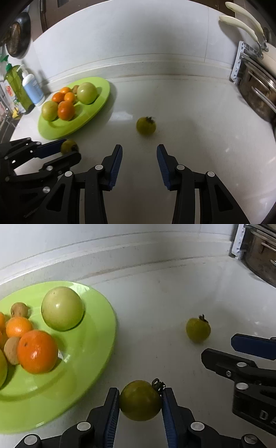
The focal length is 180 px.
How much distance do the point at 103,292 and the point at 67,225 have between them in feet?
0.418

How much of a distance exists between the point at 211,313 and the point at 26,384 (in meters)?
0.242

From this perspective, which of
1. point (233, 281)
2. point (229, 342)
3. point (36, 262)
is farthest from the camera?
point (233, 281)

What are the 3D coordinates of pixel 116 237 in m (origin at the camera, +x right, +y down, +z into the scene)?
(-0.038, -0.173, 0.281)

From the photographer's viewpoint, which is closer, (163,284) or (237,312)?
(237,312)

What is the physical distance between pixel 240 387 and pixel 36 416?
14.5 centimetres

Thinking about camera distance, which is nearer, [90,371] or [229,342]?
[90,371]

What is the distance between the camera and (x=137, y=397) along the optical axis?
105 mm

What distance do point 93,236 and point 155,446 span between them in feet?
0.989

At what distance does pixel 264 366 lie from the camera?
176mm

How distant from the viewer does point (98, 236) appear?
0.264m

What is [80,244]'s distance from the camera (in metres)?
0.257

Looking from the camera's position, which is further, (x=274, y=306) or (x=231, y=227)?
(x=231, y=227)

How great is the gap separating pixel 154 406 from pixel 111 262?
0.866 ft

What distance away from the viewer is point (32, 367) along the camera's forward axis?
0.137 m

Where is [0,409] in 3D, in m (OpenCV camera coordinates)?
(-0.125, 0.064, 0.117)

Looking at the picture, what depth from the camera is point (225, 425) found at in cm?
13.2

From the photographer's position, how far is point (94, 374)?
144mm

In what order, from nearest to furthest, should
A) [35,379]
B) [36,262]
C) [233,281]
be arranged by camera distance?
[35,379]
[36,262]
[233,281]

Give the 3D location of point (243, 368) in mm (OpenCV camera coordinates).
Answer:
(69, 20, 101)

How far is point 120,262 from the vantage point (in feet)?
0.998

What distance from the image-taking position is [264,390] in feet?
0.244

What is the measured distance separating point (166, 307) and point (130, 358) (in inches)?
3.87
